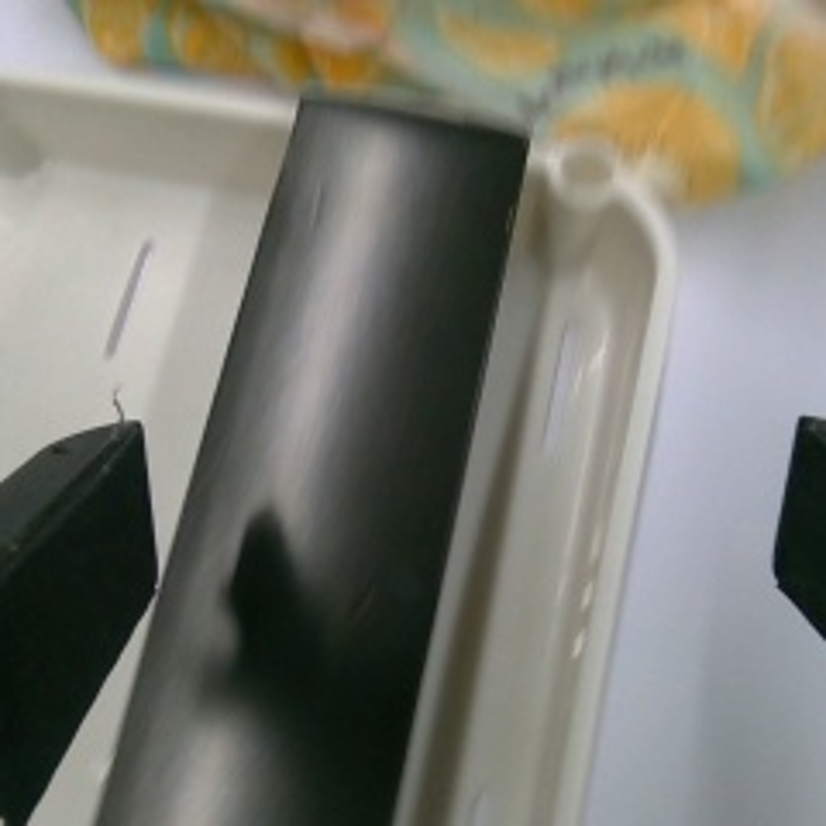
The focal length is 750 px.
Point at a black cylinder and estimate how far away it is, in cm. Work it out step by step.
Pixel: (345, 449)
Endpoints: (200, 453), (452, 509)
Span in pixels = sqrt((452 - 200)^2 + (509 - 453)^2) = 258 px
Real span ≈ 4.7 cm
Distance from the camera = focal length * real span / span in pixels = 750 * 4.7 / 258 = 13.7 cm
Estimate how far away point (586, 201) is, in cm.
16.7
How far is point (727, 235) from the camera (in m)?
0.200
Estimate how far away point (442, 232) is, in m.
0.141
